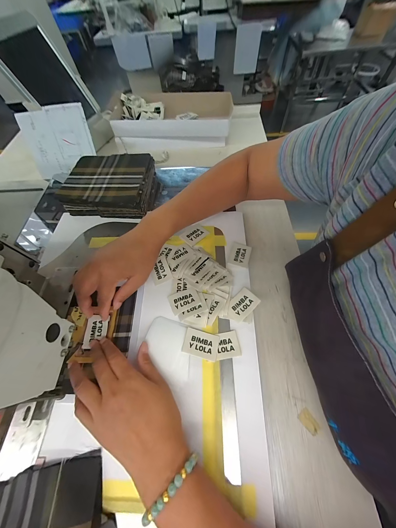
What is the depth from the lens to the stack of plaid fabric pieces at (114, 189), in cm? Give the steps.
Edge pixels: (58, 190), (159, 189)
Actual size across the view ≈ 22.5 cm
Size in the image = √((159 − 58)² + (190 − 189)²) = 101 px
Focal length ≈ 190 px
Depth = focal length × actual size / size in the image = 190 × 22.5 / 101 = 42.3 cm
